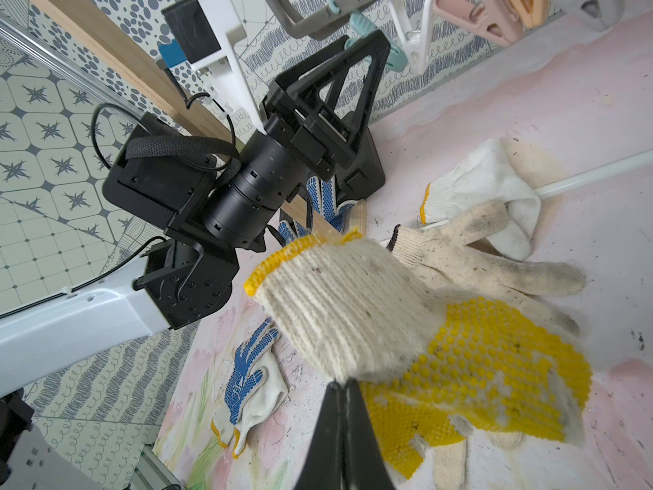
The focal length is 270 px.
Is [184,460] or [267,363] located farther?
[184,460]

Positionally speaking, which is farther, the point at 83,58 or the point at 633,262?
the point at 83,58

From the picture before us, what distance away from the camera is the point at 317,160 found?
0.704ft

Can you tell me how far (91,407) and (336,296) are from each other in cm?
83.0

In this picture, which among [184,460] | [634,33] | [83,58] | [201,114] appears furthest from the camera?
[83,58]

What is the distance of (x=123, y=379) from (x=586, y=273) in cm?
90.6

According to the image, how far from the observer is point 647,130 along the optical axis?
253 mm

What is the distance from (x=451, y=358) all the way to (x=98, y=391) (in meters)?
0.85

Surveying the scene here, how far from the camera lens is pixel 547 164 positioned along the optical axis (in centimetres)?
30.6

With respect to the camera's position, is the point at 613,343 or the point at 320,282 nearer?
the point at 320,282

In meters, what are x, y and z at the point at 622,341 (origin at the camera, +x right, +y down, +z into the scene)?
(0.239, 0.073, 0.211)

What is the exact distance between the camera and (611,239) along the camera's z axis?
24.1 cm

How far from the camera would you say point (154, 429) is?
2.379 feet

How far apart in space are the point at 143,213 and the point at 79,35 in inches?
4.51

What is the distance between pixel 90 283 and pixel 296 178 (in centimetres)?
20.7

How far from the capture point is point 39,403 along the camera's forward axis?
59.6 cm

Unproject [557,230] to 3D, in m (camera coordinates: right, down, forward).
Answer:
(0.240, -0.014, 0.273)

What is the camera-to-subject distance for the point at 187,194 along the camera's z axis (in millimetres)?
229

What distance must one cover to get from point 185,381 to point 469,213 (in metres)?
0.74

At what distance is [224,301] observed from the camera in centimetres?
26.9

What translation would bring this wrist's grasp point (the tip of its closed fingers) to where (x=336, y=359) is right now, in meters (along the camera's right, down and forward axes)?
(-0.001, -0.014, -0.007)

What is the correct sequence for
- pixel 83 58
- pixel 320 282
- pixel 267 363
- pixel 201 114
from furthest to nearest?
pixel 83 58 → pixel 267 363 → pixel 201 114 → pixel 320 282

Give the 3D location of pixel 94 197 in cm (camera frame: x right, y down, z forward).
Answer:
(-57.8, -11.3, 71.1)

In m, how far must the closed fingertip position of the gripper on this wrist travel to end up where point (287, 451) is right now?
0.38

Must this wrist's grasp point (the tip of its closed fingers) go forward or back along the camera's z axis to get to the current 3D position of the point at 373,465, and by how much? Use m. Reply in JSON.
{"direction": "back", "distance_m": 0.035}

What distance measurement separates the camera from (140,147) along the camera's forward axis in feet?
0.67

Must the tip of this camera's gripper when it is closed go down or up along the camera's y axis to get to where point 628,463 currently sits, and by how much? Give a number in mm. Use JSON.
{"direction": "down", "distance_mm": 95}
